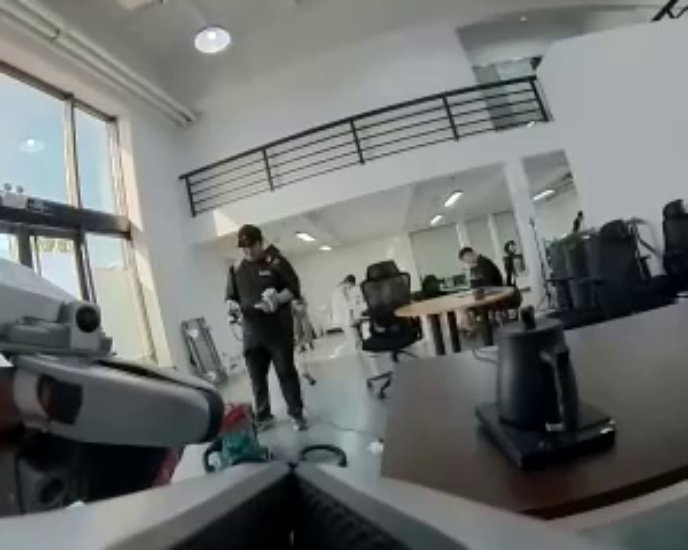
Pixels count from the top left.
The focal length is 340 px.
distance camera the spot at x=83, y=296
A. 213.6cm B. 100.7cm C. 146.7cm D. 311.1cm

D.

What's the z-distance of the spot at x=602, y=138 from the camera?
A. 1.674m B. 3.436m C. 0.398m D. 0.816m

B.

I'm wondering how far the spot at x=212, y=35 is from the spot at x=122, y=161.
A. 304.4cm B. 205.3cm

B.

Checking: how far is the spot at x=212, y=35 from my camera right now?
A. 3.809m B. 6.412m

A.

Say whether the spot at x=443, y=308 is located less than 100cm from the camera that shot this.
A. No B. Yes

A.

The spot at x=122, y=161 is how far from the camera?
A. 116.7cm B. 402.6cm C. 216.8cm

B.

